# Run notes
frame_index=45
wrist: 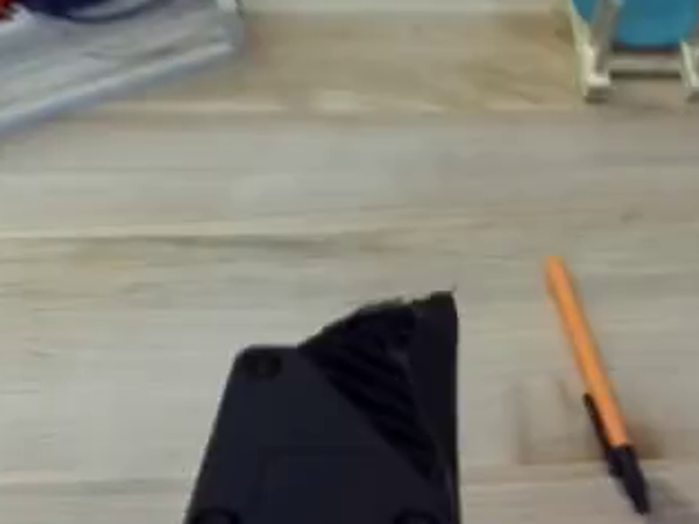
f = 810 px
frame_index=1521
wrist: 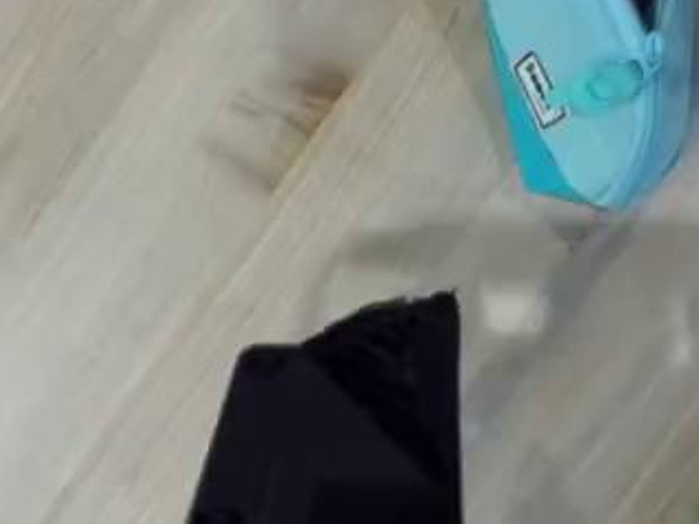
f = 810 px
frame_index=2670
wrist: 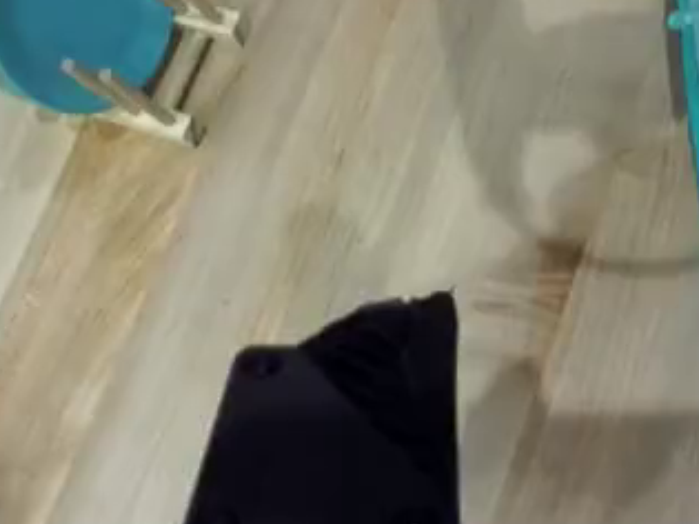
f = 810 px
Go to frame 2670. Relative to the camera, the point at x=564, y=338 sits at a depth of 387 mm.
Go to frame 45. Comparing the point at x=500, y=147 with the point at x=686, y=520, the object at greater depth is the point at x=500, y=147.
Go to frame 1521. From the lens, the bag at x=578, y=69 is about 324 mm away.
